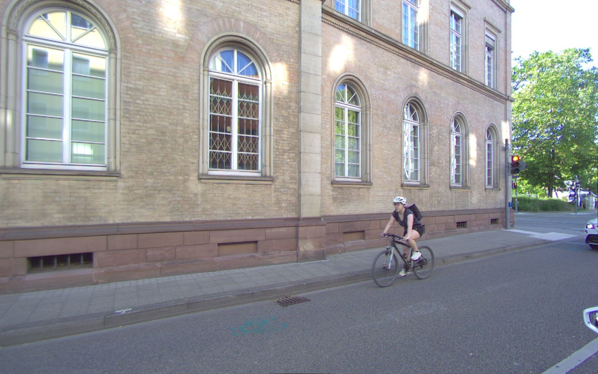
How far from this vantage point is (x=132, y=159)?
541cm

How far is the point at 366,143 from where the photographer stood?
8733 millimetres

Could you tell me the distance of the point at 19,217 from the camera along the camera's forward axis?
4.69m

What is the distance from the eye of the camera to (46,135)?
5.44 meters

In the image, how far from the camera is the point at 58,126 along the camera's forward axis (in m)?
5.16

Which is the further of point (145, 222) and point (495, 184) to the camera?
point (495, 184)

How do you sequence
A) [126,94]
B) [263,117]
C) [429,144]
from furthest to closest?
[429,144] > [263,117] > [126,94]

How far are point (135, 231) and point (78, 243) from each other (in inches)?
32.1

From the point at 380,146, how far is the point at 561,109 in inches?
1115

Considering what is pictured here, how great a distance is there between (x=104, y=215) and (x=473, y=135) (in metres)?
13.2

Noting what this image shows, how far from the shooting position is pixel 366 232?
28.1 feet

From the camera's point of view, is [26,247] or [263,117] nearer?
[26,247]

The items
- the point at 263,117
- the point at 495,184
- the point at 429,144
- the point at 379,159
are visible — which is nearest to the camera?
the point at 263,117

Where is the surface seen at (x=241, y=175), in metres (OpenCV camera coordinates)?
(-1.23, -0.27, 6.29)

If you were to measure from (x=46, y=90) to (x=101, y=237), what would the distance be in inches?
99.0

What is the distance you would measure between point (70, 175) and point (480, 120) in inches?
567

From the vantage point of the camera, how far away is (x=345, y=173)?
8497mm

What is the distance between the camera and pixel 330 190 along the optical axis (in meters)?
7.88

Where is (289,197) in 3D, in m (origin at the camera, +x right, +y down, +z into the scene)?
(-0.27, 0.18, 6.87)

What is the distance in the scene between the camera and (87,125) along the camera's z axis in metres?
5.69

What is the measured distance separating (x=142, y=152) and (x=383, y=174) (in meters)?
6.45

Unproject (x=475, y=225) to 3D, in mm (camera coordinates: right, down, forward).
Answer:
(7105, 1430, 12528)
